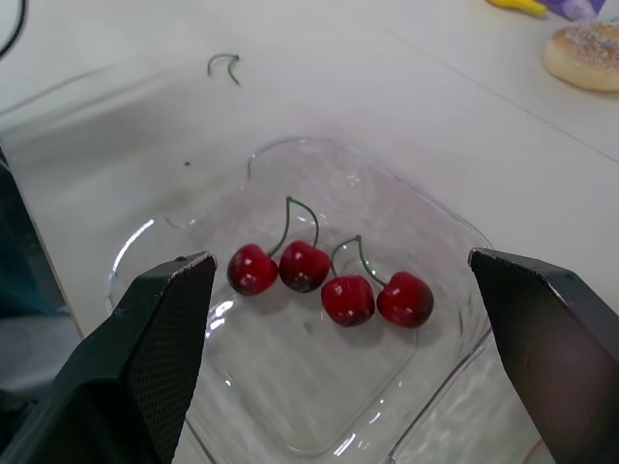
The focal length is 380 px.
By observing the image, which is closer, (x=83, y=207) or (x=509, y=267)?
(x=509, y=267)

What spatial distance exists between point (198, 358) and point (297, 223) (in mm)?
195

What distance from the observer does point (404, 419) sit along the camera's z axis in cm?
20.1

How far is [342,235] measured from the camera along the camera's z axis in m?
0.265

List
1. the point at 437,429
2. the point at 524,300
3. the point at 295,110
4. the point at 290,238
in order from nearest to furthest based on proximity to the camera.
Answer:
the point at 524,300 < the point at 437,429 < the point at 290,238 < the point at 295,110

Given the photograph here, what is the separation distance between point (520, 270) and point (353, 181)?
0.721 feet

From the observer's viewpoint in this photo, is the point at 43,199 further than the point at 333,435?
Yes

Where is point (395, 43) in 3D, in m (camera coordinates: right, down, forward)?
(0.093, -0.200, 0.405)

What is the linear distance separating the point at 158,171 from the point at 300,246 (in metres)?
0.152

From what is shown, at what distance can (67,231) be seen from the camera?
0.284 m

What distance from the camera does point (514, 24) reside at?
0.419 metres

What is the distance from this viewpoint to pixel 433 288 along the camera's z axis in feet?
0.785

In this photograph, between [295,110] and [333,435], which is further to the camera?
[295,110]

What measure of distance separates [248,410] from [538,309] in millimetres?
177

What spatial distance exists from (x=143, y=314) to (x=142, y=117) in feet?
1.098

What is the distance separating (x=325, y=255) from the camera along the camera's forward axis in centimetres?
23.7

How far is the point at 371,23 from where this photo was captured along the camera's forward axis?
1.407 ft

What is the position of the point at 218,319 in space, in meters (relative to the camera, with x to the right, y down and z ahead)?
(-0.056, 0.055, 0.239)

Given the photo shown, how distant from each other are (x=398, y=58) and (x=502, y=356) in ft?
1.211

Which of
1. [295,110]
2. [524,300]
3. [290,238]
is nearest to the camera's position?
[524,300]

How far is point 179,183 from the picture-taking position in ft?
0.995

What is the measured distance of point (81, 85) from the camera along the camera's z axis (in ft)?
1.261

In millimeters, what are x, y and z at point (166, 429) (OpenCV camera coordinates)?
(-25, 35, 67)
